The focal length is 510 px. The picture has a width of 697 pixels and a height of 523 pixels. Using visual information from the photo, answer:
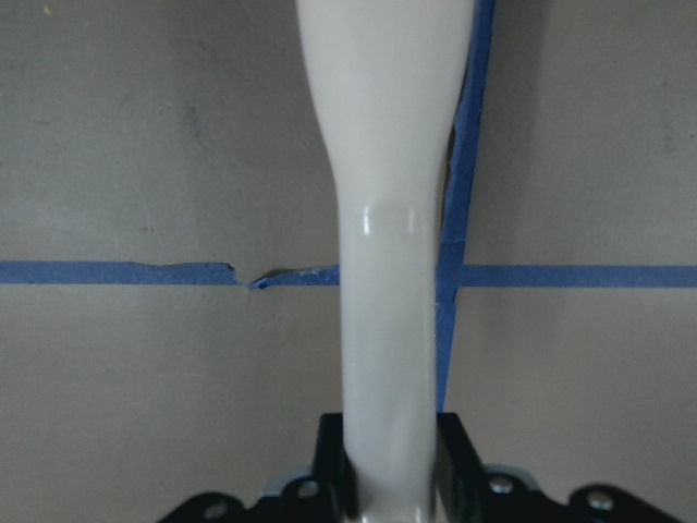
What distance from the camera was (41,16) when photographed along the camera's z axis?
6.09 inches

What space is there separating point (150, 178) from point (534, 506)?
154 millimetres

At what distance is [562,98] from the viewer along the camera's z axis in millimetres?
167

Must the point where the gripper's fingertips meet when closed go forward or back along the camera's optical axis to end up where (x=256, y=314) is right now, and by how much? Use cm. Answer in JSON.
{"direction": "forward", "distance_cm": 4.5}

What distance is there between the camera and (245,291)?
0.657 feet

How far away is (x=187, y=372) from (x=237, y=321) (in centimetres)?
3.5

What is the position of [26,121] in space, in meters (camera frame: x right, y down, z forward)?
(-0.109, -0.048, 0.169)

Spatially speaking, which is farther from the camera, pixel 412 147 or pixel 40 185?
pixel 40 185

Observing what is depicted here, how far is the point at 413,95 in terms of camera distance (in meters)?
0.113

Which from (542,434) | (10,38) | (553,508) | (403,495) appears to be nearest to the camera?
(553,508)

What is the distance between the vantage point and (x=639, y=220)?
0.616ft

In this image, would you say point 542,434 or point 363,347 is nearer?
point 363,347

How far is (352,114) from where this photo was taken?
0.115m

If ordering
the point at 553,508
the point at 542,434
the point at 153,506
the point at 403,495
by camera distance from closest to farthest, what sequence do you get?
the point at 553,508 < the point at 403,495 < the point at 542,434 < the point at 153,506

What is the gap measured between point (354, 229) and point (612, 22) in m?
0.111

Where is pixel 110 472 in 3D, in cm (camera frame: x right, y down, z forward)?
(-11.7, 10.2, 24.6)

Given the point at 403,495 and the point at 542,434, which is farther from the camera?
the point at 542,434

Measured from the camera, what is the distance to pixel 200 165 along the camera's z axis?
6.96 inches

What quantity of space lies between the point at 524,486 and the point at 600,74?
130 millimetres

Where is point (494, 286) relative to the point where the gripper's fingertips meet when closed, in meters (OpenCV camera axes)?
(0.045, -0.049, 0.040)

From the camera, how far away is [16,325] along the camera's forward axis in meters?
0.206

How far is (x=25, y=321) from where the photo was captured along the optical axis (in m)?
0.206

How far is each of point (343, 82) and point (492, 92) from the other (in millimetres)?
72

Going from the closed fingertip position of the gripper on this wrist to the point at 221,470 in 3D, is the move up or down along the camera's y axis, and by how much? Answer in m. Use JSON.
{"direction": "down", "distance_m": 0.043}

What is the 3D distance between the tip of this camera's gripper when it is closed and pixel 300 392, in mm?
73

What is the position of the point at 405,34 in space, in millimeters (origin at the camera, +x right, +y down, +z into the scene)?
(12, -50, 109)

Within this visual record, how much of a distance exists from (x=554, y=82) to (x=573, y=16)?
0.020m
